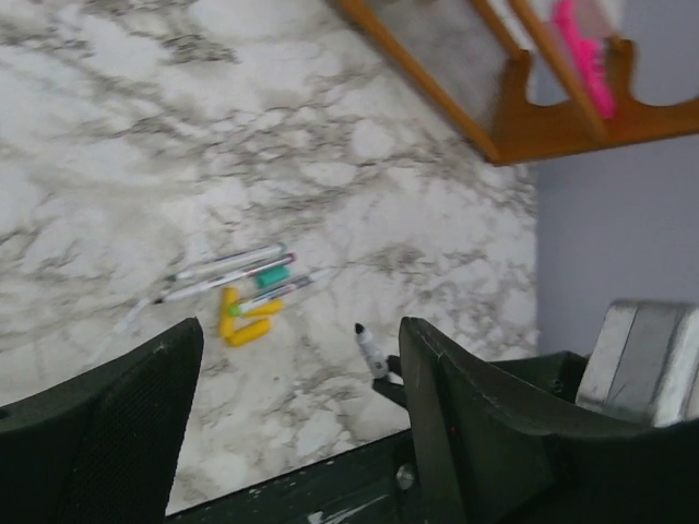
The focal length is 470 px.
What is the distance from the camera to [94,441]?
7.4 cm

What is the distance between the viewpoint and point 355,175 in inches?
19.89

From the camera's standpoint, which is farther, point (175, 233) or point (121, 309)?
point (175, 233)

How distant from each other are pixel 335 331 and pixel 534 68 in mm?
534

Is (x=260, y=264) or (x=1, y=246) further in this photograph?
(x=260, y=264)

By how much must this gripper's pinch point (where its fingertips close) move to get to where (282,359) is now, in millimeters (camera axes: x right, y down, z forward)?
(-48, 71, 291)

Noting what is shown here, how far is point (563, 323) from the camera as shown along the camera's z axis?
0.81 metres

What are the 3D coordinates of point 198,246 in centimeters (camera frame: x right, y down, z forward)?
(-12.4, -1.3, 38.2)

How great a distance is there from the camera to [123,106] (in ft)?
1.12

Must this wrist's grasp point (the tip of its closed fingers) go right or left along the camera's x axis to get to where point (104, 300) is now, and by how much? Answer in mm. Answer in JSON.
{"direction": "left", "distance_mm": 162}

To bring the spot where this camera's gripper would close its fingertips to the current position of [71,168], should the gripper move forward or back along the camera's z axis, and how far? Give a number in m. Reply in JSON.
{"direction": "forward", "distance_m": 0.168}

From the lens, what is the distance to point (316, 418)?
1.534ft

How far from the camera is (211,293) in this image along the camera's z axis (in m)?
0.39

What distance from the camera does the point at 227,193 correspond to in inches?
15.79

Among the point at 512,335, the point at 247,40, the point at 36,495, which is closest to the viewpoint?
the point at 36,495

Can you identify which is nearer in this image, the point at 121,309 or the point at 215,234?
the point at 121,309

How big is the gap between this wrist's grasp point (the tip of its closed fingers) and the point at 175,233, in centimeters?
25.6

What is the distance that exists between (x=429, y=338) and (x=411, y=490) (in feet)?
1.66

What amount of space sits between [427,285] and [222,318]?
0.28m

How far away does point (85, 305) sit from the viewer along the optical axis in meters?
0.32

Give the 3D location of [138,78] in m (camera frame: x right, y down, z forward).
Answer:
(-0.160, -0.139, 0.348)

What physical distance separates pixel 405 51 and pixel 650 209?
45.1 cm

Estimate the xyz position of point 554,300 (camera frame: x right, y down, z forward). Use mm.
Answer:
(346, 66, 821)

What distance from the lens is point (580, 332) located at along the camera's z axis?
2.592 feet

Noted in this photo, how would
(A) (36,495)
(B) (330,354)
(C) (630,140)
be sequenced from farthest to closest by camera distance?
(C) (630,140) > (B) (330,354) > (A) (36,495)

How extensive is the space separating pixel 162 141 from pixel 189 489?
0.922ft

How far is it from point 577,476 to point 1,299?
0.34 m
